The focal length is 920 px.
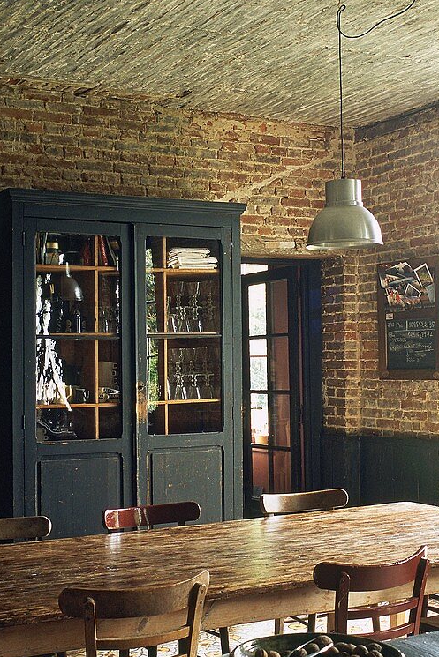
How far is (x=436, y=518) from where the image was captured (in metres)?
4.39

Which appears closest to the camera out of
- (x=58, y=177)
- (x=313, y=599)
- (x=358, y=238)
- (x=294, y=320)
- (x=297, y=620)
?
(x=313, y=599)

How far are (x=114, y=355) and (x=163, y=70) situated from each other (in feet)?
5.84

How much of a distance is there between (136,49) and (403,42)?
1.49 m

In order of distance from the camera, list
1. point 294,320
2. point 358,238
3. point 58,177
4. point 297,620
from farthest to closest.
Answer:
point 294,320 → point 58,177 → point 297,620 → point 358,238

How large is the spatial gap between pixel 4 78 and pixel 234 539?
3387 millimetres

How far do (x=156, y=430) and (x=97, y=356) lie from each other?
0.61m

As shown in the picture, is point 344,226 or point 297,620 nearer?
point 344,226

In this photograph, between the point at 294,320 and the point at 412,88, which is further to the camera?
the point at 294,320

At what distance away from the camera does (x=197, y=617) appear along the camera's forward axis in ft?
9.28

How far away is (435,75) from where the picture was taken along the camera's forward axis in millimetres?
5795

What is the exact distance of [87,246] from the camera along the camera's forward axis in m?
5.66

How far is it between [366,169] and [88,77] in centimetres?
232

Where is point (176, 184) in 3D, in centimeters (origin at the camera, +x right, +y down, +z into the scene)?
(-30, -99, 639)

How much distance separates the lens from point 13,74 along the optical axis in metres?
5.68

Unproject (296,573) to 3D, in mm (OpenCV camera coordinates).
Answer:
(267, 854, 3201)

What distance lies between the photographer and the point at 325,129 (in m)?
7.06

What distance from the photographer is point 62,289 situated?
18.3 feet

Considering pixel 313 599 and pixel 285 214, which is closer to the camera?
pixel 313 599

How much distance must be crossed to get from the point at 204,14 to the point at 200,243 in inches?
67.3

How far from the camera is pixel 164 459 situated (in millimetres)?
5771

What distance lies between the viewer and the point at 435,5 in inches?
182

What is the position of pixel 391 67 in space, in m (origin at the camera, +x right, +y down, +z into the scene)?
(1.04, -1.57, 5.62)
